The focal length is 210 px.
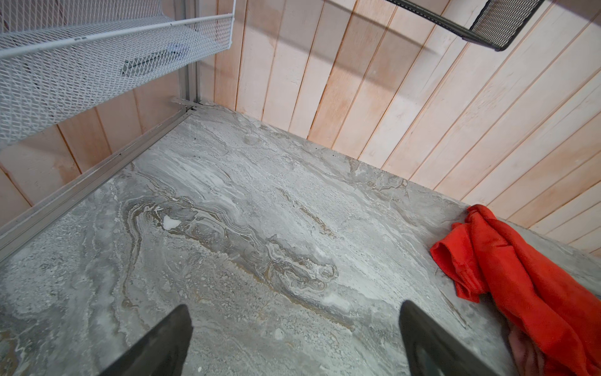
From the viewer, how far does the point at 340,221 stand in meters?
0.351

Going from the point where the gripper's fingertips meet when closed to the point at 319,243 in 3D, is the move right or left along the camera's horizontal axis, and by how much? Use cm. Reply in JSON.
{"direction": "right", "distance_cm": 3.6}

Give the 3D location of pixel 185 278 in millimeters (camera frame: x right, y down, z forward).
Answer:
(-119, 86, 228)

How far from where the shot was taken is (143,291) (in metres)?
0.210

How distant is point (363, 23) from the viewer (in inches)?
14.66

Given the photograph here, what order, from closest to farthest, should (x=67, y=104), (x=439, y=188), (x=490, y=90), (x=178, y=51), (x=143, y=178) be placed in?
1. (x=67, y=104)
2. (x=178, y=51)
3. (x=143, y=178)
4. (x=490, y=90)
5. (x=439, y=188)

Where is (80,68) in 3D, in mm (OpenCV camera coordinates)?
(-156, -84, 153)

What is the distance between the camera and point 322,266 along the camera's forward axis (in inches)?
11.22

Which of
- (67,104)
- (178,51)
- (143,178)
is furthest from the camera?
(143,178)

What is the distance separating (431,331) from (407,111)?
46.2 centimetres

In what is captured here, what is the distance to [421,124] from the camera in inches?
17.79

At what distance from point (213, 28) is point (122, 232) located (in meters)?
0.268

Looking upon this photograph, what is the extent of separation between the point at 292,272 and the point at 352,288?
8.2 cm

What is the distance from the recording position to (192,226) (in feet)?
0.885

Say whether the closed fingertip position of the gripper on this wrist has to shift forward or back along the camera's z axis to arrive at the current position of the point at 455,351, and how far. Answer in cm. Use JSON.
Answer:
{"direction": "back", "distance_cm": 2.9}

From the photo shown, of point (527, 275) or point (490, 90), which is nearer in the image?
point (527, 275)

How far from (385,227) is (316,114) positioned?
0.272 m

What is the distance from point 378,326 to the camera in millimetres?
254

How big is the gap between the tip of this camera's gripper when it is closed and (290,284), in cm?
17.2

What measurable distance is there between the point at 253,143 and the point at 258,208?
156mm

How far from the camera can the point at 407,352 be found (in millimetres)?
87

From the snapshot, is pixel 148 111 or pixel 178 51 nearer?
pixel 178 51

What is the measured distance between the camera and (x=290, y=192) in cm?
35.9

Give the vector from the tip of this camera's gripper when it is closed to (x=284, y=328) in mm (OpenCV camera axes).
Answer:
(-11, 84, 130)

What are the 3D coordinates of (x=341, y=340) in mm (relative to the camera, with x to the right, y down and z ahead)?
(51, 152, 232)
